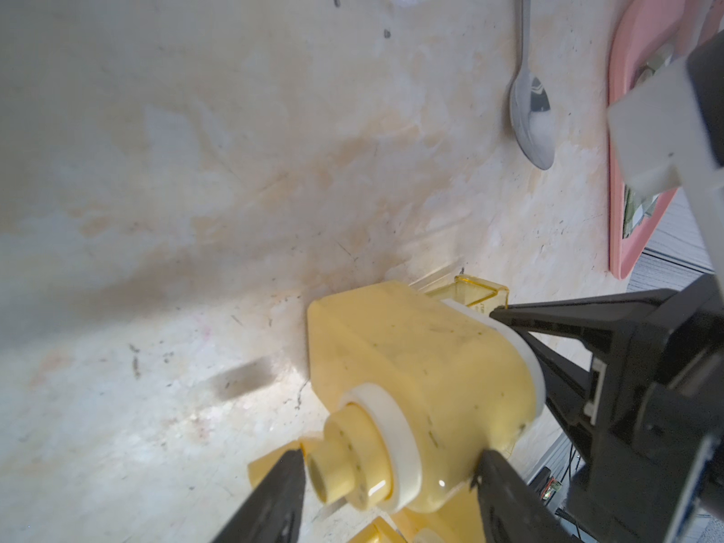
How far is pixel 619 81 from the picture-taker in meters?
0.233

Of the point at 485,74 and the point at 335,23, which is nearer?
the point at 335,23

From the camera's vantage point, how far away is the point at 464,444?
0.084 meters

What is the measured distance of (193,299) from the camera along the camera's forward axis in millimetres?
106

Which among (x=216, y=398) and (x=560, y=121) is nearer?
(x=216, y=398)

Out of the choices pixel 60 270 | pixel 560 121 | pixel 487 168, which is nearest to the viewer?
pixel 60 270

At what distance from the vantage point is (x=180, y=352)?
0.358 feet

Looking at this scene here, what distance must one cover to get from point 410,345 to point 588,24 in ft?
0.787

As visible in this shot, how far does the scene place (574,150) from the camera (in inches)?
9.39

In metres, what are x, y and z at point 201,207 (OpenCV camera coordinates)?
(-0.051, -0.019, 0.100)

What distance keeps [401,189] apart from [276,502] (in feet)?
0.399

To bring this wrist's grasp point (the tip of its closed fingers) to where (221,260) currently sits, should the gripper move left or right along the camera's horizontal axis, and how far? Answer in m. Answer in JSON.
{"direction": "left", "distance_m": 0.053}

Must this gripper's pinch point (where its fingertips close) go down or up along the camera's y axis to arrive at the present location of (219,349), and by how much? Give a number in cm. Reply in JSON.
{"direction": "up", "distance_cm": 2.5}

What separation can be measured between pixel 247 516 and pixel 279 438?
3.49 inches

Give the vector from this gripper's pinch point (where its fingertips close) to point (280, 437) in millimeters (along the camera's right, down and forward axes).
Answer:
(-44, 23, 54)

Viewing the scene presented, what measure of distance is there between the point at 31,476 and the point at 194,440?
0.141 feet

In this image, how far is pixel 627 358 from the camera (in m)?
0.108

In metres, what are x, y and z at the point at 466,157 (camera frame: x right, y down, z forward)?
(0.058, -0.058, 0.166)

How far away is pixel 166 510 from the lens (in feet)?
0.405

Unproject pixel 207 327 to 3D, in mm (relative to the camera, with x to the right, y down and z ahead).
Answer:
(-55, 19, 112)

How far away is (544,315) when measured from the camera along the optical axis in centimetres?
14.3

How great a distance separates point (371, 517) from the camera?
0.713 feet

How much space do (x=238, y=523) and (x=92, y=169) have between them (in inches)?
3.47

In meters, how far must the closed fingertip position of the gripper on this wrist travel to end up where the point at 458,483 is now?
0.025

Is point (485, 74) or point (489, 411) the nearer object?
point (489, 411)

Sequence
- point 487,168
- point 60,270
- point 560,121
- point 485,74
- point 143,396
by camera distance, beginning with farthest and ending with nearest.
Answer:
point 560,121 > point 487,168 > point 485,74 > point 143,396 > point 60,270

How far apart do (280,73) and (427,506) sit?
0.131 metres
